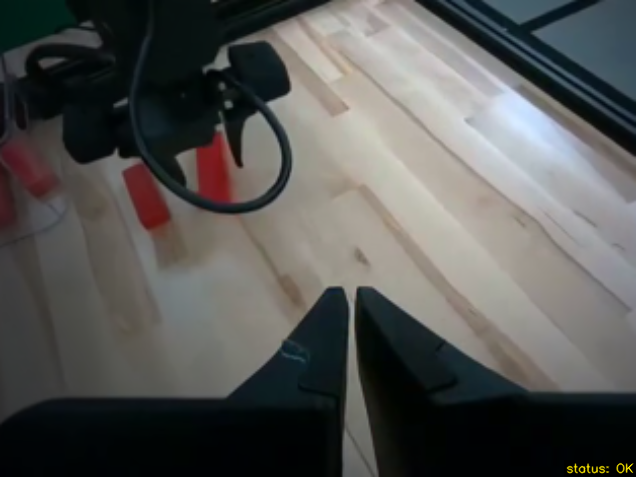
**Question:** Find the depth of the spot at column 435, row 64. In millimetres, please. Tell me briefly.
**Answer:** Looks like 503 mm.

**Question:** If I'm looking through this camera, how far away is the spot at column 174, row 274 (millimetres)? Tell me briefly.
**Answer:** Roughly 384 mm.

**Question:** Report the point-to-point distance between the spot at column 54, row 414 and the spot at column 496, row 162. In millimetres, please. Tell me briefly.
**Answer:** ~437 mm

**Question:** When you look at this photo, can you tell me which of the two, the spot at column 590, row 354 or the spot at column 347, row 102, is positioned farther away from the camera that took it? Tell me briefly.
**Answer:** The more distant is the spot at column 347, row 102.

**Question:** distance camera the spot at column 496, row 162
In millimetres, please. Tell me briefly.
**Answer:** The spot at column 496, row 162 sits about 416 mm away.

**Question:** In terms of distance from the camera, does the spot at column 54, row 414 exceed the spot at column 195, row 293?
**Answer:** Nope.

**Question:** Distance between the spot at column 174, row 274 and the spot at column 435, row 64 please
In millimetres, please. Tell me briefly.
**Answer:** I get 376 mm.

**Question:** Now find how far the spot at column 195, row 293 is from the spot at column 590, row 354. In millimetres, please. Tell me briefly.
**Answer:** My estimate is 313 mm.

